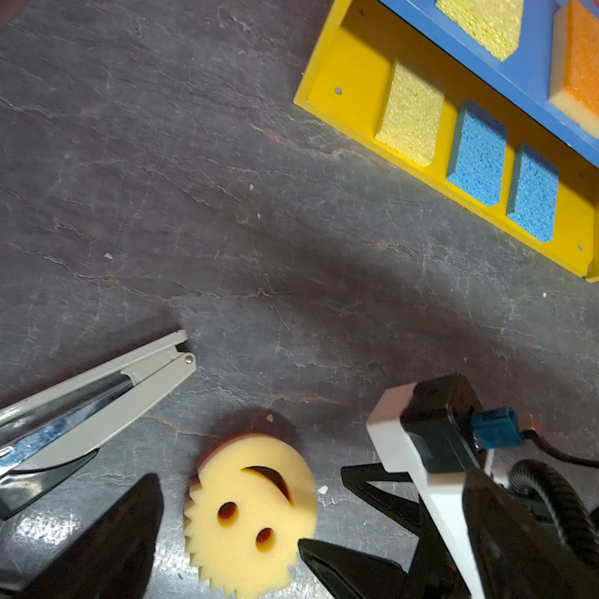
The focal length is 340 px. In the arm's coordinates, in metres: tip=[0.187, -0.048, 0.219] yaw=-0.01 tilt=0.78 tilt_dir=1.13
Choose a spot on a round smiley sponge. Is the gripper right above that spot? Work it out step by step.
Round smiley sponge: at (251, 504)
Where the gripper would land: (217, 416)
Gap right in the picture ~ 0.023 m
Gap up in the picture ~ -0.056 m
Picture right, in the arm's axes = (cos(yaw), sin(yaw)) = (cos(-0.01), sin(-0.01)) = (1.000, -0.010)
Picture up, in the arm's axes = (-sin(yaw), cos(yaw)) = (0.010, 1.000)
Move = gap right * picture right + gap up * picture up = 0.023 * (1.000, -0.010) + (-0.056) * (0.010, 1.000) = (0.022, -0.056) m
Target = tip + move = (0.187, -0.048) + (0.022, -0.056) = (0.209, -0.104) m
Length of the move = sqrt(0.022**2 + (-0.056)**2) = 0.060 m
Lined up (within 0.02 m)? 0.060 >= 0.02, so no
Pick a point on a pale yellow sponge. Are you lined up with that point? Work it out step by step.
Pale yellow sponge: at (408, 132)
Where the gripper would land: (217, 416)
Gap right in the picture ~ 0.198 m
Gap up in the picture ~ 0.296 m
Picture right, in the arm's axes = (cos(yaw), sin(yaw)) = (cos(-0.01), sin(-0.01)) = (1.000, -0.010)
Picture up, in the arm's axes = (-sin(yaw), cos(yaw)) = (0.010, 1.000)
Move = gap right * picture right + gap up * picture up = 0.198 * (1.000, -0.010) + 0.296 * (0.010, 1.000) = (0.201, 0.294) m
Target = tip + move = (0.187, -0.048) + (0.201, 0.294) = (0.388, 0.246) m
Length of the move = sqrt(0.201**2 + 0.294**2) = 0.356 m
Lined up (within 0.02 m)? 0.356 >= 0.02, so no
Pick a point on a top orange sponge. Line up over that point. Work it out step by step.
Top orange sponge: at (584, 69)
Where the gripper would land: (217, 416)
Gap right in the picture ~ 0.286 m
Gap up in the picture ~ 0.285 m
Picture right, in the arm's axes = (cos(yaw), sin(yaw)) = (cos(-0.01), sin(-0.01)) = (1.000, -0.010)
Picture up, in the arm's axes = (-sin(yaw), cos(yaw)) = (0.010, 1.000)
Move = gap right * picture right + gap up * picture up = 0.286 * (1.000, -0.010) + 0.285 * (0.010, 1.000) = (0.289, 0.282) m
Target = tip + move = (0.187, -0.048) + (0.289, 0.282) = (0.476, 0.234) m
Length of the move = sqrt(0.289**2 + 0.282**2) = 0.404 m
Lined up to begin with (within 0.02 m)? 0.404 >= 0.02, so no
